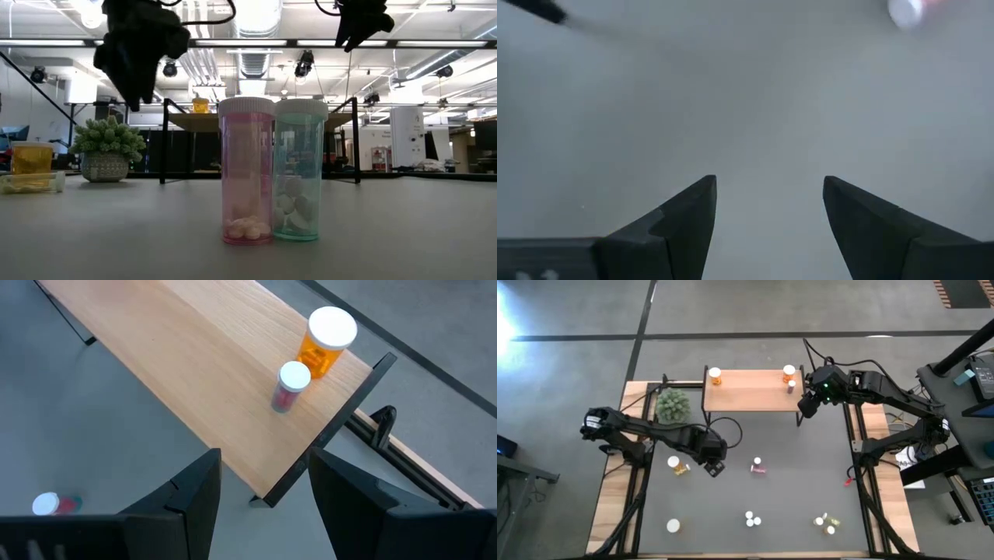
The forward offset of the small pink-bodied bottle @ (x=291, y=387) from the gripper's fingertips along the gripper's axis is one hundred ten millimetres.
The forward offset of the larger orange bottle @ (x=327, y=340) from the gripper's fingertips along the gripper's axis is one hundred thirty-five millimetres.
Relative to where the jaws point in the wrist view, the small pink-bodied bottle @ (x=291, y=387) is seven millimetres up.
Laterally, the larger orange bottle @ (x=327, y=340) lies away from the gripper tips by sixty-one millimetres right.
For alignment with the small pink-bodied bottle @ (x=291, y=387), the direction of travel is right.
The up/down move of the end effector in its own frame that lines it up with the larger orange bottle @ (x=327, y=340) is forty-two millimetres up.
